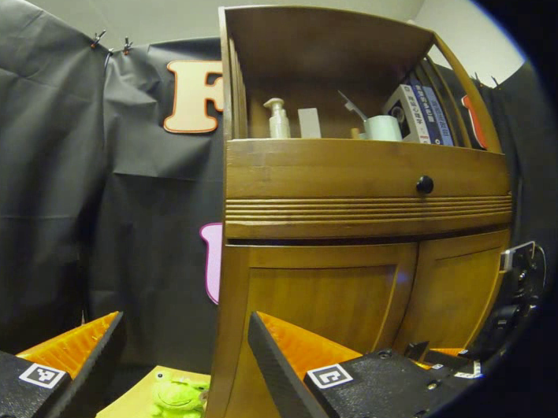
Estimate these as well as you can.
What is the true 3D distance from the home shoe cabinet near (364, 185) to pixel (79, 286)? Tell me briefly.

Pixel (79, 286) lies at a distance from the home shoe cabinet near (364, 185) of about 68.3 centimeters.

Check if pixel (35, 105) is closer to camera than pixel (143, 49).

Yes.

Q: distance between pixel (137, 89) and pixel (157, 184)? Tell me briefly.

In the real scene, pixel (137, 89) and pixel (157, 184) are separated by 39.8 centimeters, point to point.

